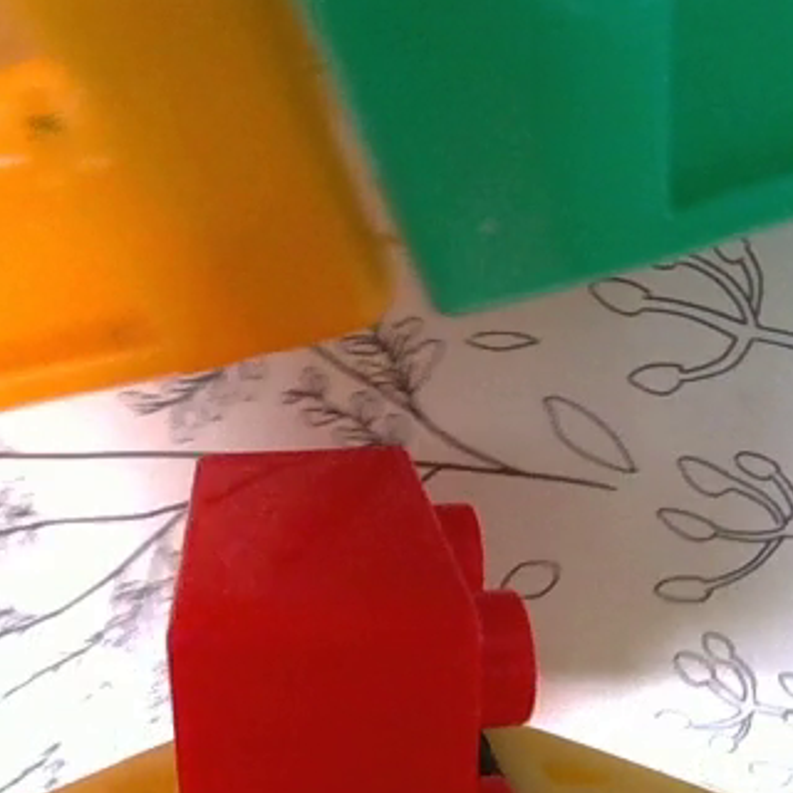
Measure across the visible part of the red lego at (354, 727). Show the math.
Physical size ≈ 2.1 cm
Edge pixels: (177, 727), (486, 727)
Apparent size = 486 - 177 = 309 px
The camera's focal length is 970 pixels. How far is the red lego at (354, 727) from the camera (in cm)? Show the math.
Distance = focal length · physical size / apparent size = 970 · 2.1 / 309 = 6.6 cm
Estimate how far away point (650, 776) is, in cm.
7.8
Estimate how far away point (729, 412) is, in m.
0.10
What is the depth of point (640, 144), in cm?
5.0
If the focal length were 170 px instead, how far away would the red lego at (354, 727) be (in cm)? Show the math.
Distance = focal length · physical size / apparent size = 170 · 2.1 / 309 = 1.2 cm
